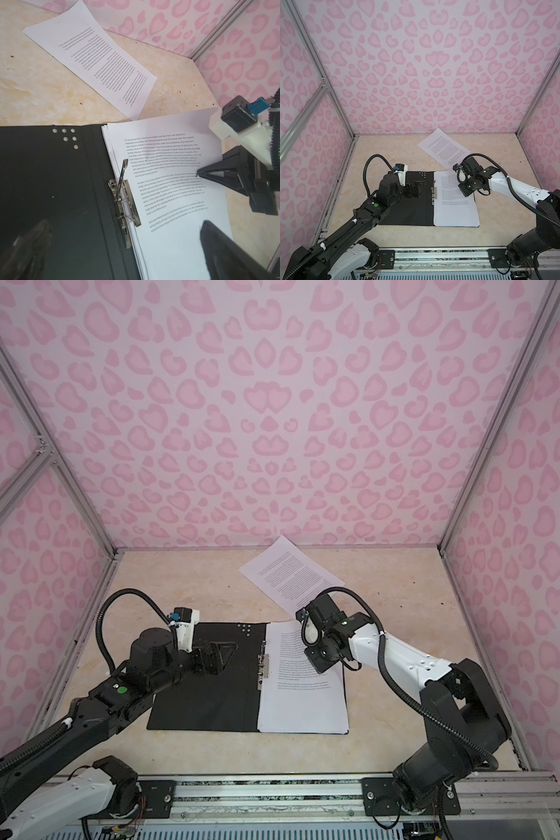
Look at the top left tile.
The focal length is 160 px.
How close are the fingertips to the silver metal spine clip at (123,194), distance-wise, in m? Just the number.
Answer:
0.166
